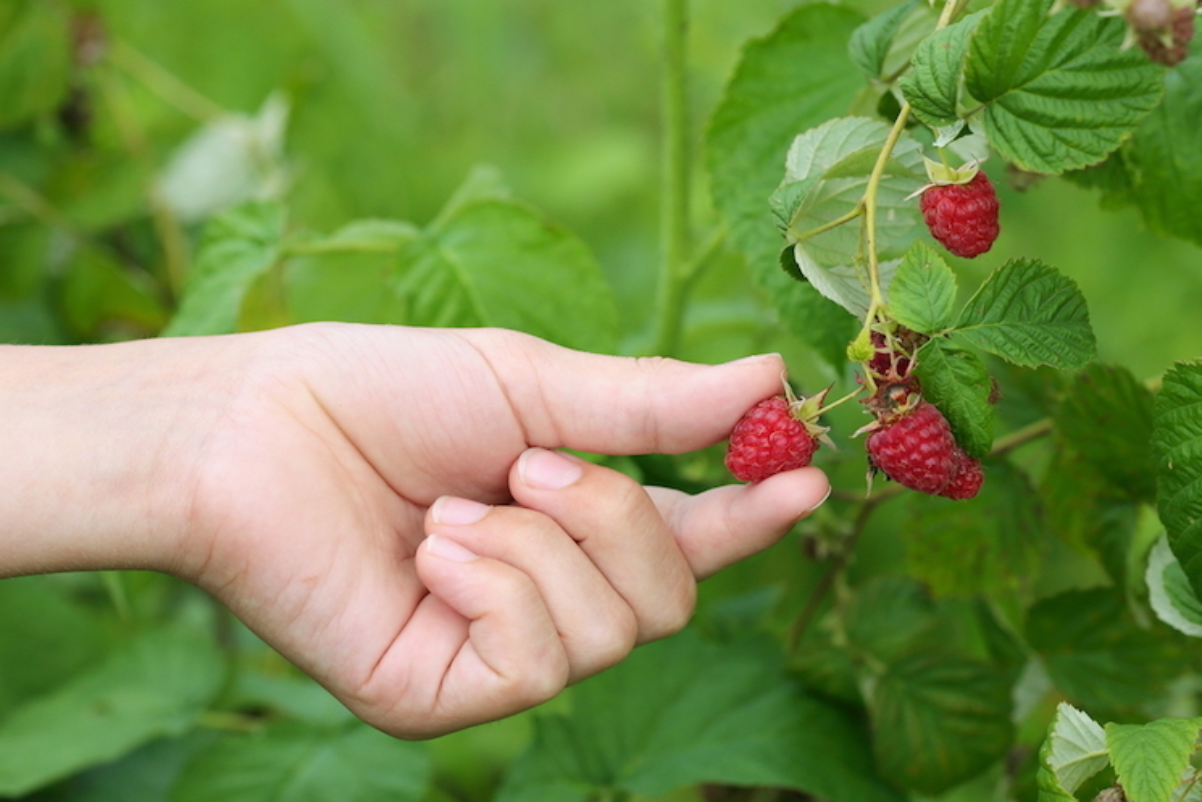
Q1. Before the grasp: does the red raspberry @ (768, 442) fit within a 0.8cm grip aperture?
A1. No

